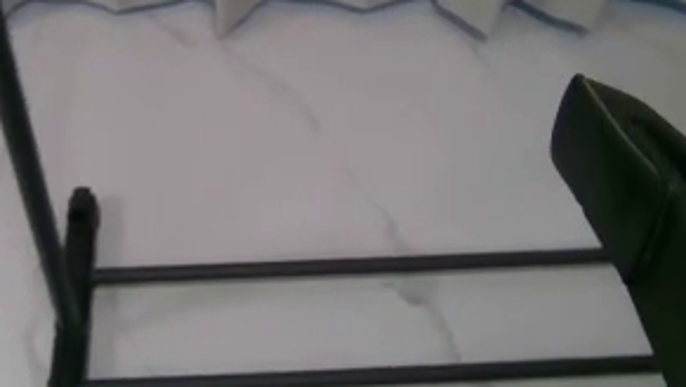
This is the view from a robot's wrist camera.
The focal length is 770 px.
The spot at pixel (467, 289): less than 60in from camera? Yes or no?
Yes.

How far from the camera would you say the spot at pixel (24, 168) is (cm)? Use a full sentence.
Along the camera's viewing axis, the spot at pixel (24, 168) is 53.7cm out.

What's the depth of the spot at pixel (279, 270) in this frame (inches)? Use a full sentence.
The spot at pixel (279, 270) is at a depth of 36.0in.

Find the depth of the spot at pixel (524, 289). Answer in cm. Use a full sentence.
The z-distance from the camera to the spot at pixel (524, 289) is 95.8cm.

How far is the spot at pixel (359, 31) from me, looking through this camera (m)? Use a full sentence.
Seen from the camera, the spot at pixel (359, 31) lies at a depth of 1.266m.

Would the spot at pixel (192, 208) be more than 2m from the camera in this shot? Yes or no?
No.

